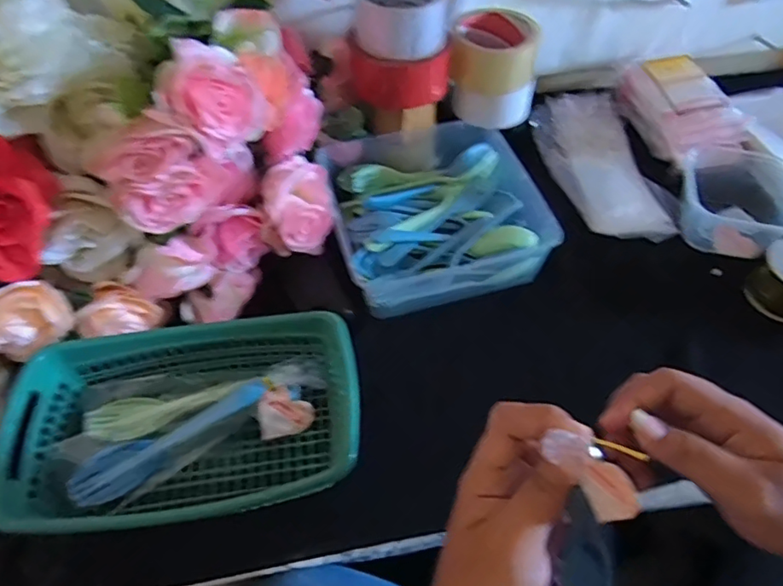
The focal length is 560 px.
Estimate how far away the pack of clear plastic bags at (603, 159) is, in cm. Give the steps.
Endpoints: (561, 95), (633, 238)
Real size: about 19.0 cm
Apparent size = sqrt((633 - 561)^2 + (238 - 95)^2) = 160 px
Distance from the camera = focal length * real size / apparent size = 560 * 19.0 / 160 = 66.5 cm
